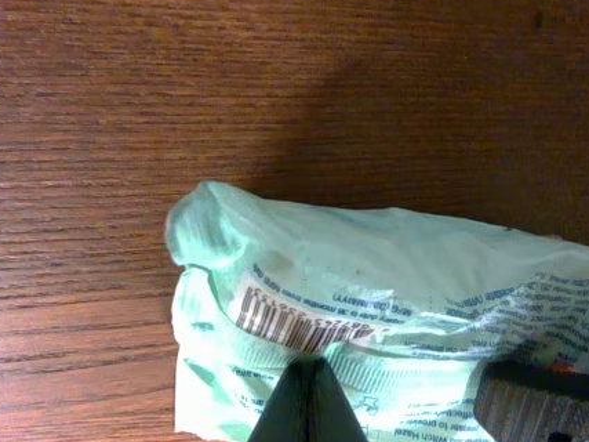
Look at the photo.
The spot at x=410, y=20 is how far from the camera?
4 in or so.
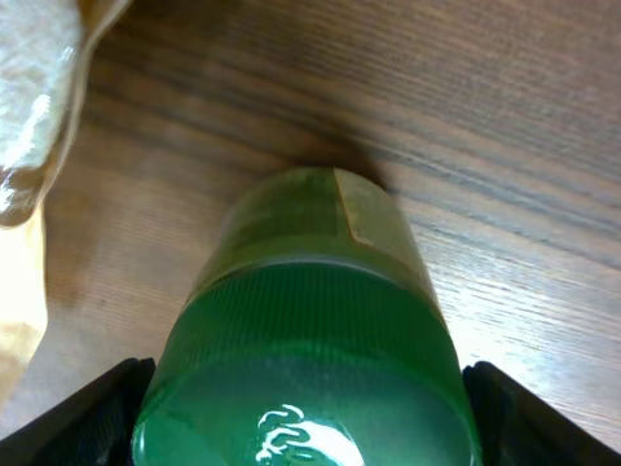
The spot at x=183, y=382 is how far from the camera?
3 in or so.
